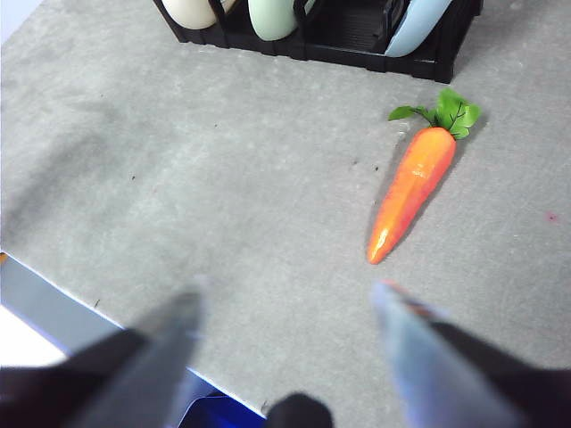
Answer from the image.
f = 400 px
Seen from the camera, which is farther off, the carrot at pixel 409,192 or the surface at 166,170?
surface at 166,170
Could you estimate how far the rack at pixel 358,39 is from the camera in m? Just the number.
0.490
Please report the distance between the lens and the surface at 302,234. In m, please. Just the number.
0.403
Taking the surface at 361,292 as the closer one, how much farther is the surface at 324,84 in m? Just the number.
0.124
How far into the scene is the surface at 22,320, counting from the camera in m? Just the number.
0.490
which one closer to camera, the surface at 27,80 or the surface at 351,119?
surface at 351,119
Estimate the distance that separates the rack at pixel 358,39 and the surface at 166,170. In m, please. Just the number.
0.283
